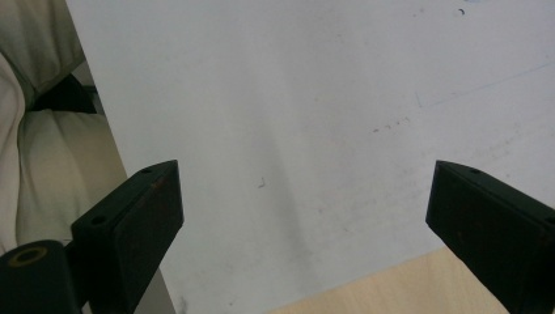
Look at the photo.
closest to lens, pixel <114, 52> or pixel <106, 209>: pixel <106, 209>
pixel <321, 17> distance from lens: 23.9 centimetres
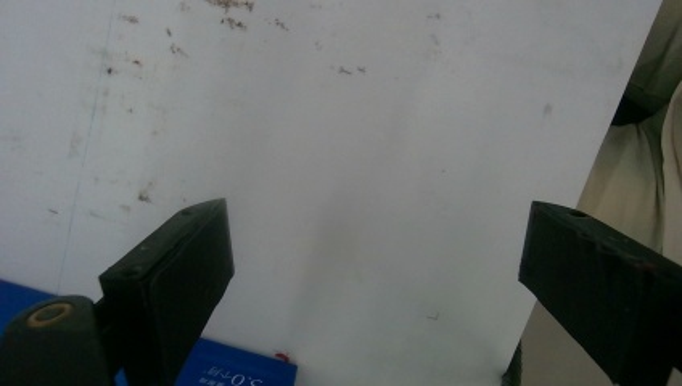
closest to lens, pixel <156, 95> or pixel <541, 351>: pixel <156, 95>
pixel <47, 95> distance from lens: 20.5 centimetres
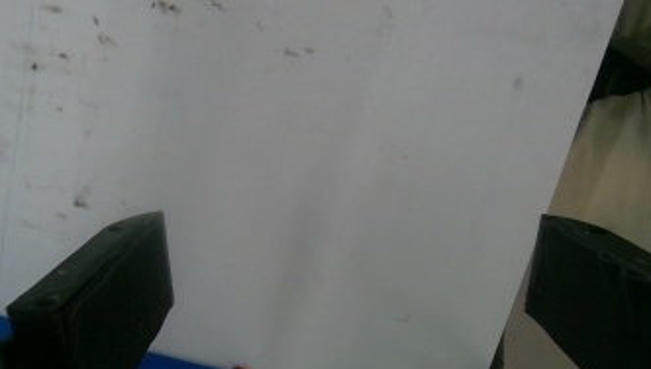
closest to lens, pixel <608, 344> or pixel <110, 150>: pixel <608, 344>
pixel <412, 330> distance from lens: 25.0 centimetres
